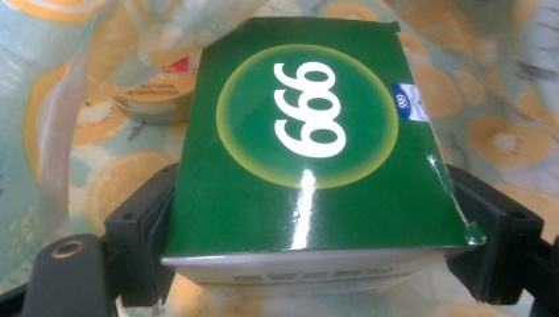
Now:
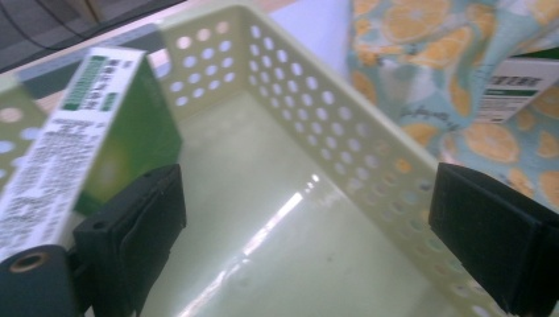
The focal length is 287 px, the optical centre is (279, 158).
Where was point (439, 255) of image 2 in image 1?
out of view
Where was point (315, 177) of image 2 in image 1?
out of view
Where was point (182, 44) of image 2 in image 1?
out of view
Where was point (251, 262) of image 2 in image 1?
out of view
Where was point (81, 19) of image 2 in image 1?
out of view
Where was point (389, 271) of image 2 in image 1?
out of view
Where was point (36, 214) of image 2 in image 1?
out of view
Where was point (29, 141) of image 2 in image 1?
out of view
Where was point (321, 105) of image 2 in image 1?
out of view
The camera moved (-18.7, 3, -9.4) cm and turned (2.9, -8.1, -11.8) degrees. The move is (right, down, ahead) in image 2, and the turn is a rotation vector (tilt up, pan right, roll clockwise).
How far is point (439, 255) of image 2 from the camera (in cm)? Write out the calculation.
Match in image 1: out of view, so can't triangulate
Depth by eye ≈ 17.0 cm
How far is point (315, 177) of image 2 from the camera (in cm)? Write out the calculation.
Match in image 1: out of view, so can't triangulate
Depth by eye ≈ 22.3 cm
